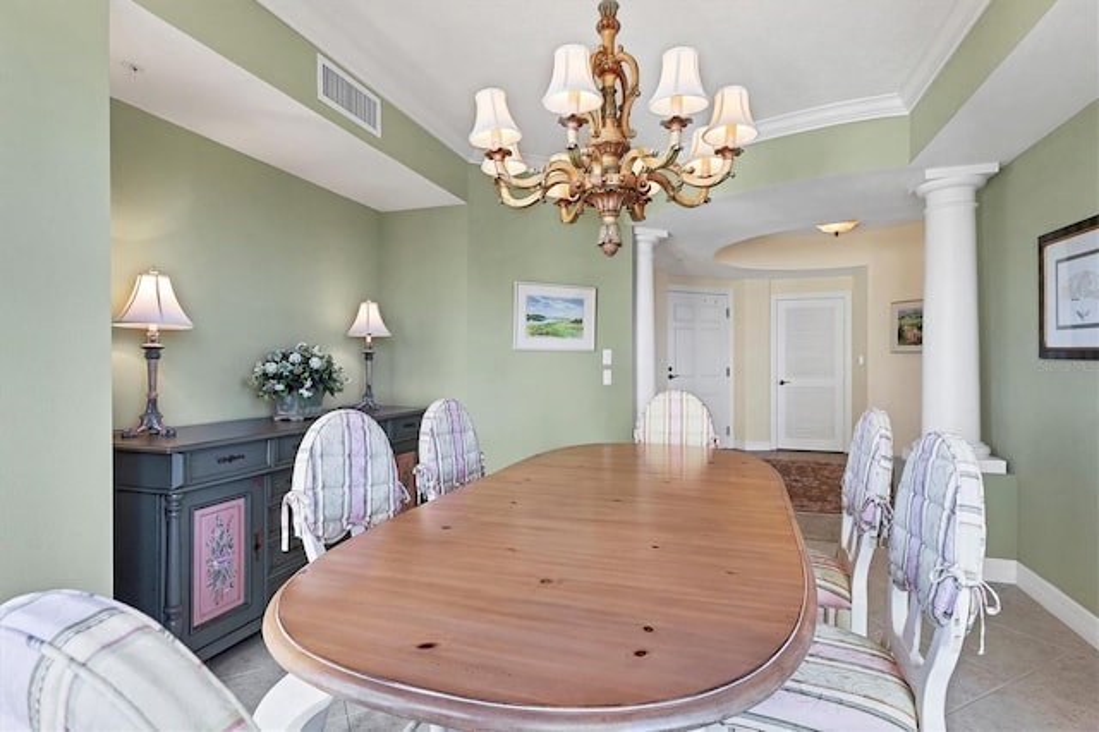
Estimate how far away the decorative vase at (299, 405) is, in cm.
290.6
